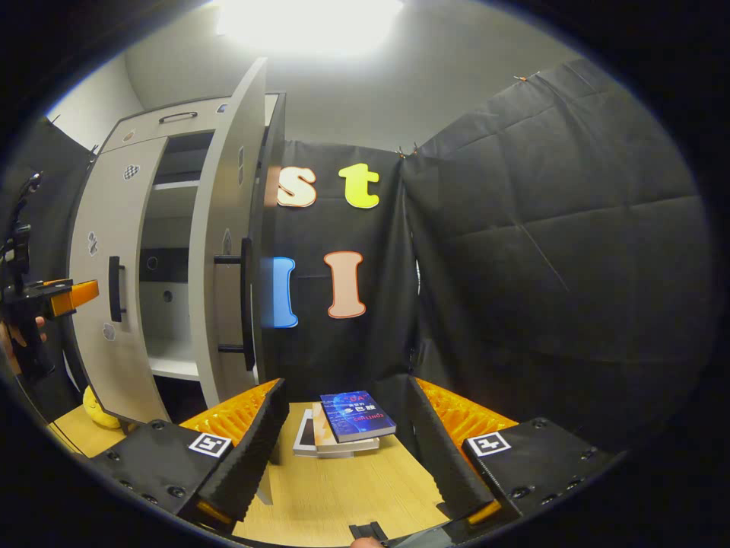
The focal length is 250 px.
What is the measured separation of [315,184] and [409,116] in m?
0.705

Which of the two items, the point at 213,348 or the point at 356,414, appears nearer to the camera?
the point at 213,348

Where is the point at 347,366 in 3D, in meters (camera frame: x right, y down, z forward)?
(-0.065, 0.427, 0.928)

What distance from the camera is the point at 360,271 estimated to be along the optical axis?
977mm

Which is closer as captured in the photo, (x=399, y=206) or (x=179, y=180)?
(x=179, y=180)

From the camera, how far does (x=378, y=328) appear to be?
966mm

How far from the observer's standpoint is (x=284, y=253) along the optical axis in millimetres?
898

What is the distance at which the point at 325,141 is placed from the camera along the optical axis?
0.988m

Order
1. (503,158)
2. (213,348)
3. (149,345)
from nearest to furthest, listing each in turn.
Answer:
(213,348), (149,345), (503,158)

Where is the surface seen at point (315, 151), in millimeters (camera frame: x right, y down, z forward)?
(-214, -637, 974)

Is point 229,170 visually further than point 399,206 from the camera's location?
No

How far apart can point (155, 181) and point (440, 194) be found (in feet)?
3.466

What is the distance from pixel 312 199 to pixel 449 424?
999 mm

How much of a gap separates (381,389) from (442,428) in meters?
0.972

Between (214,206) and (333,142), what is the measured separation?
1.045 meters

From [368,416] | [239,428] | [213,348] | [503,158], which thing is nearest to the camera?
[239,428]

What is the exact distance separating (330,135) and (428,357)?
119.6 cm

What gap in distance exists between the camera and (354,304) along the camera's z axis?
37.56 inches

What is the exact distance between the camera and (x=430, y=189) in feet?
3.023

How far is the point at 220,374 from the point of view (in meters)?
0.179

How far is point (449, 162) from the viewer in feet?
2.775

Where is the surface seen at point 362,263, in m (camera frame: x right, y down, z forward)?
(-0.010, -0.047, 0.981)

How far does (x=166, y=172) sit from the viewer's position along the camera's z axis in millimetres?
523
